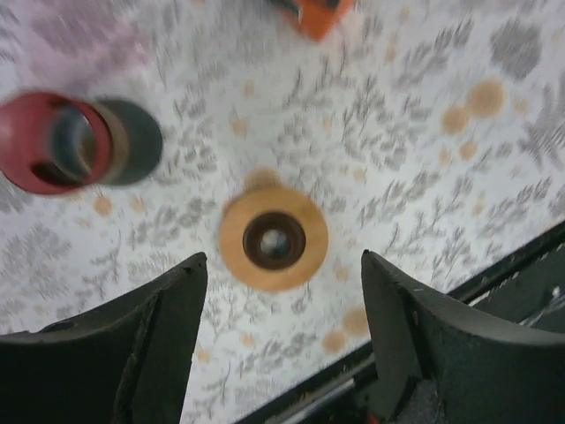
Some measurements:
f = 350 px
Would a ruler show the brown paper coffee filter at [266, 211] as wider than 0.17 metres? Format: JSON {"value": false}
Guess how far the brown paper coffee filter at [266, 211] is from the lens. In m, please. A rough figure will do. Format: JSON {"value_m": 0.37}
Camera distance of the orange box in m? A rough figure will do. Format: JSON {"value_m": 0.30}
